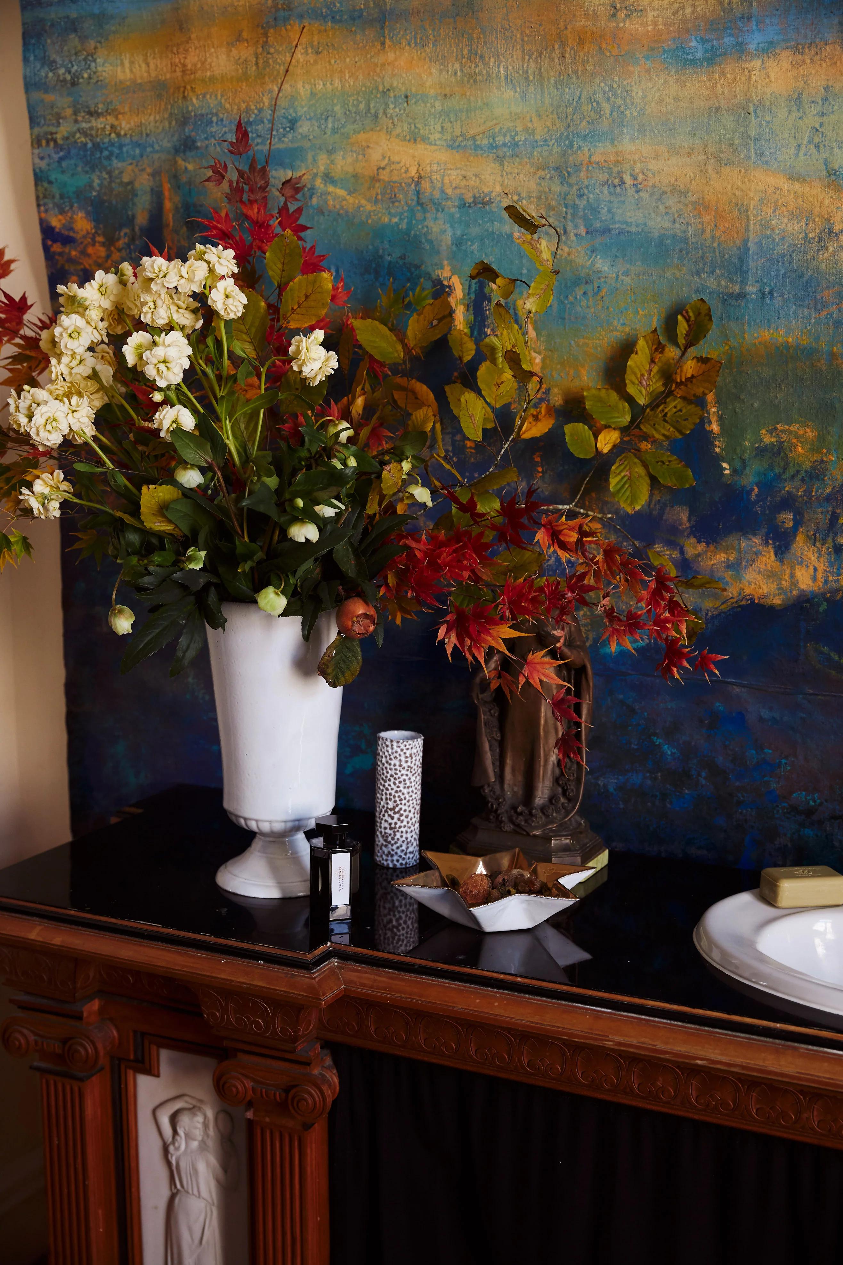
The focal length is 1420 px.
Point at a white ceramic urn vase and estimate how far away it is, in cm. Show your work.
Pixel: (273, 744)
Edge pixels: (271, 615), (276, 898)
Size in pixels = √((276 − 271)² + (898 − 615)²) = 283 px
True size ≈ 30.7 cm
Distance from the camera = focal length × true size / size in pixels = 1420 × 30.7 / 283 = 154.0 cm
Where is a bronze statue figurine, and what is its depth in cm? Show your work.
Pixel: (531, 759)
Edge pixels: (526, 853), (539, 630)
Size in pixels = √((539 − 526)² + (853 − 630)²) = 223 px
True size ≈ 25.3 cm
Distance from the camera = focal length × true size / size in pixels = 1420 × 25.3 / 223 = 161.1 cm
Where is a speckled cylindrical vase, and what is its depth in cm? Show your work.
Pixel: (397, 797)
Edge pixels: (393, 866), (400, 729)
Size in pixels = √((400 − 393)² + (866 − 729)²) = 137 px
True size ≈ 15.6 cm
Distance from the camera = focal length × true size / size in pixels = 1420 × 15.6 / 137 = 161.7 cm
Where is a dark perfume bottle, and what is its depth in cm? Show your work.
Pixel: (334, 872)
Edge pixels: (331, 922), (335, 815)
Size in pixels = √((335 − 331)² + (922 − 815)²) = 107 px
True size ≈ 11.3 cm
Distance from the camera = focal length × true size / size in pixels = 1420 × 11.3 / 107 = 150.0 cm
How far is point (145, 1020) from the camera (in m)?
1.614
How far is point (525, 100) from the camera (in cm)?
168.1
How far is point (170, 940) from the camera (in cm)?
147.4
